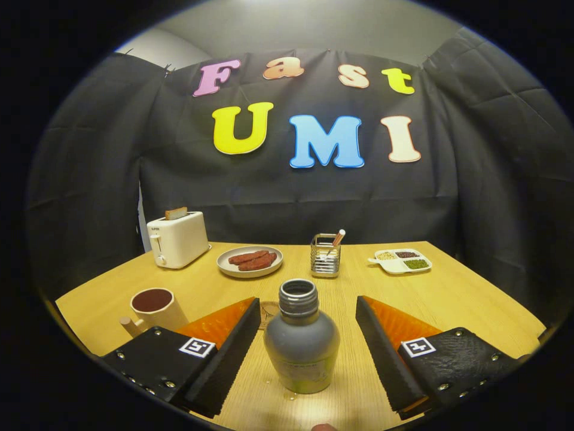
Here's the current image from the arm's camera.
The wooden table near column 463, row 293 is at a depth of 26 cm.
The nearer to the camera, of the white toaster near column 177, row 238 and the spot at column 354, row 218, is the white toaster near column 177, row 238.
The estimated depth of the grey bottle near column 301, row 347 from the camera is 11 cm.
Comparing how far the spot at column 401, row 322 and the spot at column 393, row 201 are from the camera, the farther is the spot at column 393, row 201.
